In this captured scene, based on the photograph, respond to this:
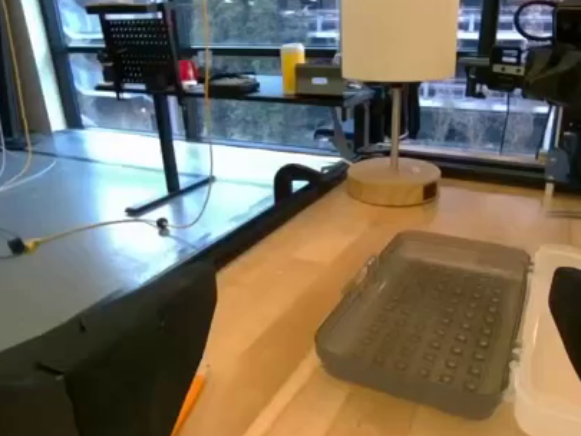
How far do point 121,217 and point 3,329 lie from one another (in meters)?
1.000

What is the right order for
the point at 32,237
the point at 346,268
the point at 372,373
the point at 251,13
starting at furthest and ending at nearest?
the point at 251,13, the point at 32,237, the point at 346,268, the point at 372,373

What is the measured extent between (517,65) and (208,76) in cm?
189.3

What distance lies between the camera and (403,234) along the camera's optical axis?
48.0 cm

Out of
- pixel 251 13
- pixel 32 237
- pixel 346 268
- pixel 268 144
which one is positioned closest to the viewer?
pixel 346 268

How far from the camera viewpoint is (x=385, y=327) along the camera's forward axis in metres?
0.379

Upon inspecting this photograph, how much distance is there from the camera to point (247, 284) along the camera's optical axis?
46.5 centimetres

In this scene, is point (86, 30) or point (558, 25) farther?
point (86, 30)

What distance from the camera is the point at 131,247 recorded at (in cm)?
238.1

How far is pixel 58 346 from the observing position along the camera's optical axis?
0.228 feet

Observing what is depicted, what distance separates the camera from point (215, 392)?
335 millimetres

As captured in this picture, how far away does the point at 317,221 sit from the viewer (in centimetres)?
60.0

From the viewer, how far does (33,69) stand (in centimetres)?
410.6

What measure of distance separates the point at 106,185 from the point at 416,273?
3118 millimetres

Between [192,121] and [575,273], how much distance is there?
403.1 cm

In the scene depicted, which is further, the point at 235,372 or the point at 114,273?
the point at 114,273

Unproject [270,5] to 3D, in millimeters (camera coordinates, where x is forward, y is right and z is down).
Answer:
(3175, -130, -1457)

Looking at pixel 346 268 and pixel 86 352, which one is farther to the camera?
pixel 346 268

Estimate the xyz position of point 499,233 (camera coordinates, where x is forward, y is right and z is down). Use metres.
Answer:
(0.541, 0.256, 0.019)

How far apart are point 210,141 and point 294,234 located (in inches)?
127.03

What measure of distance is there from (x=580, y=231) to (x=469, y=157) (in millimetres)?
267

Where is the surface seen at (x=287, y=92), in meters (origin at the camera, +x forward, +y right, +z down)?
(2.004, -0.007, -0.540)

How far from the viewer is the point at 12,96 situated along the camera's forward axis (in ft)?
13.440
